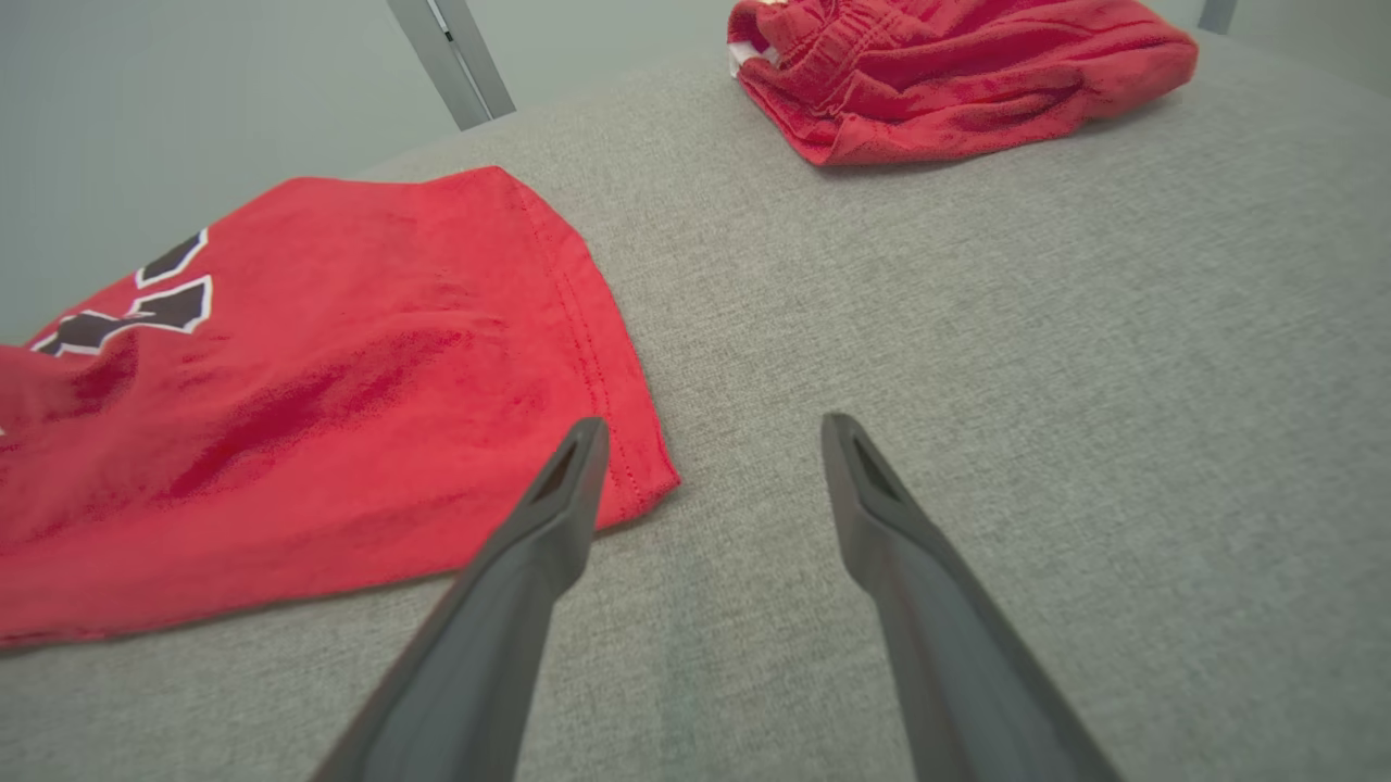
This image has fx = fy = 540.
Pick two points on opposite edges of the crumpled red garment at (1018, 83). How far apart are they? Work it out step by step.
Actual size ≈ 18.4 cm
Edges: (740, 83), (1186, 83)
Size in pixels = 1186 - 740 = 446 px
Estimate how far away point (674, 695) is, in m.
0.118
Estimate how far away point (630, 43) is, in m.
0.589
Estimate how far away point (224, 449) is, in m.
0.156
